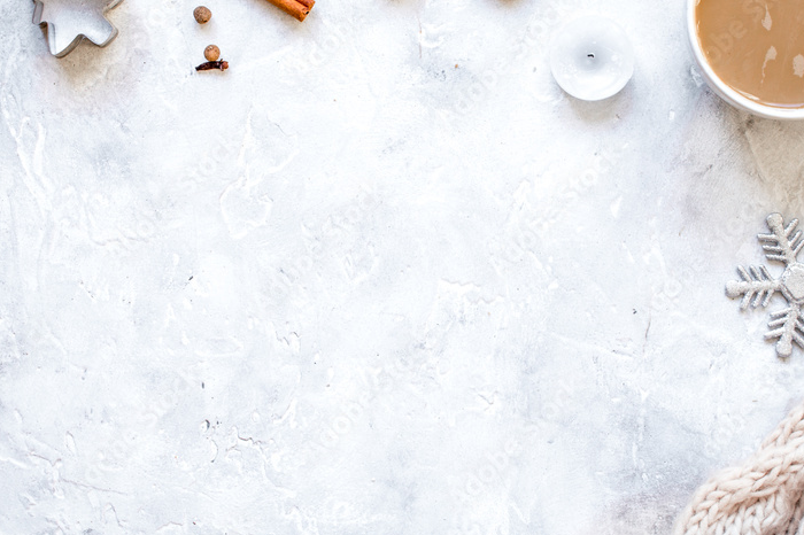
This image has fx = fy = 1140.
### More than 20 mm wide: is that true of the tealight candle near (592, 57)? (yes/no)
Yes.

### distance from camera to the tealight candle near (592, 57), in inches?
Approximately 20.3 in.

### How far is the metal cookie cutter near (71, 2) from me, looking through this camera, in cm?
Approximately 51.8 cm.

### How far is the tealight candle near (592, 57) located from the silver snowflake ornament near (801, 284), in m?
Approximately 0.140 m.

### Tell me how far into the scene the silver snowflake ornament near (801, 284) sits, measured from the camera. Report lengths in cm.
Approximately 51.7 cm.

